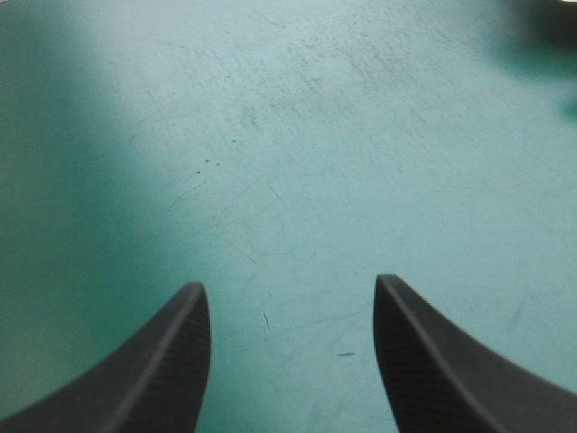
(1) Q: distance between pixel (279,198) and pixel (489,26)? In inches, please. Number only.
Solution: 11.5
(2) Depth estimate for pixel (488,376), please. In inches, please. Number only.
Solution: 2.8
(3) Judge whether pixel (279,198) lies more than 5.9 inches away from the camera.
Solution: Yes
(4) What's the z-distance of pixel (306,270) from the camera? In inches, please. Number only.
Solution: 11.6
